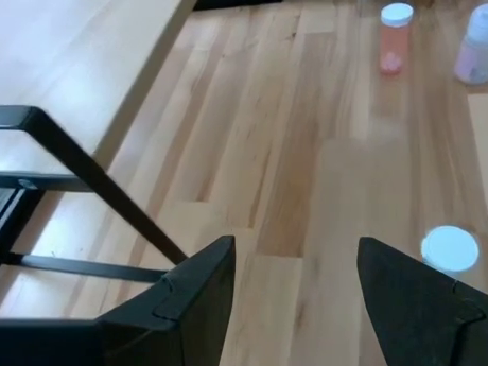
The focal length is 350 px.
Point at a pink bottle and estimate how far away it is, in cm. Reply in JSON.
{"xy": [390, 48], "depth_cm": 32.8}
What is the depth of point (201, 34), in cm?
46.0
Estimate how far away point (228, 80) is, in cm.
39.4
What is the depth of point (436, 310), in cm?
6.7
